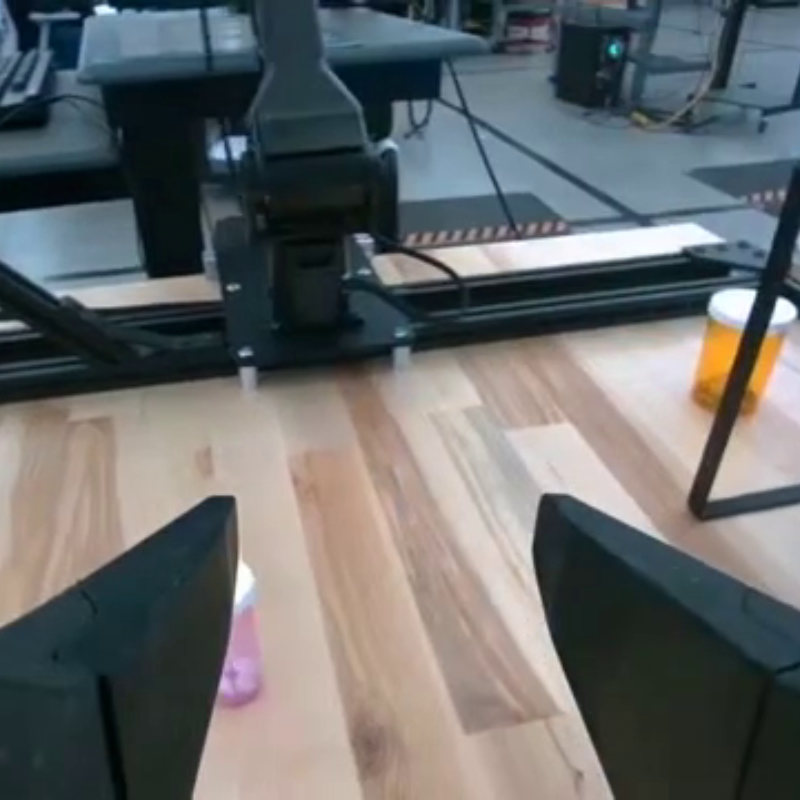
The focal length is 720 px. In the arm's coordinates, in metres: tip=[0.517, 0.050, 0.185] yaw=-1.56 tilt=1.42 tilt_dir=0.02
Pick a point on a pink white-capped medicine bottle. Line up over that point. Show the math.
Pink white-capped medicine bottle: at (241, 681)
Spot straight below the gripper: below the picture
Error right in the picture ≈ -0.053 m
Error up in the picture ≈ 0.109 m
Picture right, in the arm's axes = (cos(yaw), sin(yaw)) = (cos(-1.56), sin(-1.56)) = (0.011, -1.000)
Picture up, in the arm's axes = (-sin(yaw), cos(yaw)) = (1.000, 0.011)
Move = error right × picture right + error up × picture up = -0.053 × (0.011, -1.000) + 0.109 × (1.000, 0.011) = (0.108, 0.054) m
New position = tip + move = (0.517, 0.050) + (0.108, 0.054) = (0.625, 0.104) m
Distance to move = √(0.108² + 0.054²) = 0.121 m
Already lined up (within 0.02 m)? 0.121 ≥ 0.02, so no
